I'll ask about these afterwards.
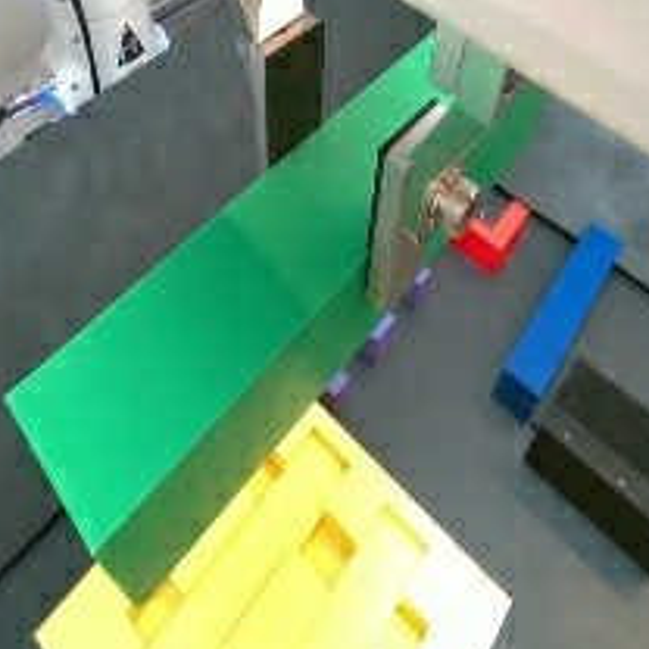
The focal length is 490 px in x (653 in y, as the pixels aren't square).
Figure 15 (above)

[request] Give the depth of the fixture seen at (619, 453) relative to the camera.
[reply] The camera is separated from the fixture seen at (619, 453) by 447 millimeters.
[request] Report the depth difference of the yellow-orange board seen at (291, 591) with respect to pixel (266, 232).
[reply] The distance from the camera to the yellow-orange board seen at (291, 591) minus the distance to pixel (266, 232) comes out to 191 millimeters.
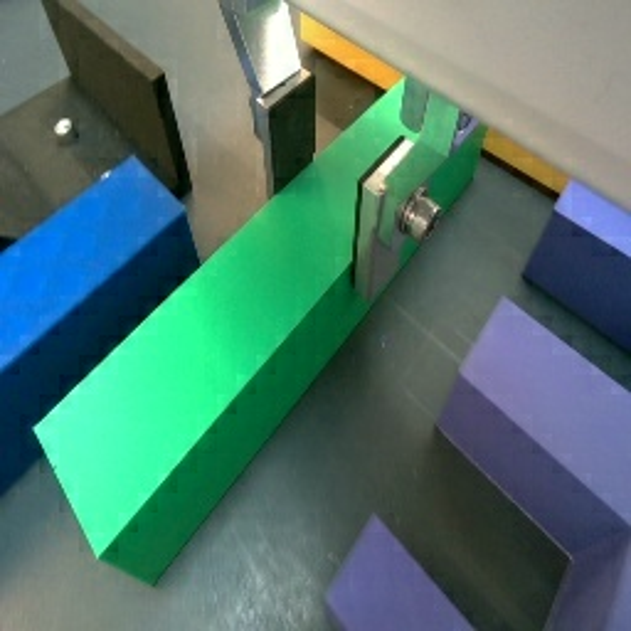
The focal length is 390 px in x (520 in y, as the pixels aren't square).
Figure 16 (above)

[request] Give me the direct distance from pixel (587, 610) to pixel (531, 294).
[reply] The vector from pixel (587, 610) to pixel (531, 294) has a length of 97 millimeters.
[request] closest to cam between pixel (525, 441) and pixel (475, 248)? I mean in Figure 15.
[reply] Of pixel (475, 248) and pixel (525, 441), the one nearer the lens is pixel (525, 441).
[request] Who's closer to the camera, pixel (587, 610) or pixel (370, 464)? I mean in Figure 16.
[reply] Weighing pixel (587, 610) against pixel (370, 464) for camera distance, the nearer is pixel (587, 610).
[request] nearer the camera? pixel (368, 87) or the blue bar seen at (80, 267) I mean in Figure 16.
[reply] Of pixel (368, 87) and the blue bar seen at (80, 267), the one in front from the camera's view is the blue bar seen at (80, 267).
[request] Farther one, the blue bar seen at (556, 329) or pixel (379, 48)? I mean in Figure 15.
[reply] Of the two, the blue bar seen at (556, 329) and pixel (379, 48), the farther is pixel (379, 48).
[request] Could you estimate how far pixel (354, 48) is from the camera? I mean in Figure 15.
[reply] The scene depth at pixel (354, 48) is 597 millimeters.
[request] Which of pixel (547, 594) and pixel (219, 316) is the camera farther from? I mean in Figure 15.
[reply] Between pixel (219, 316) and pixel (547, 594), the one that lies farther from the camera is pixel (547, 594).
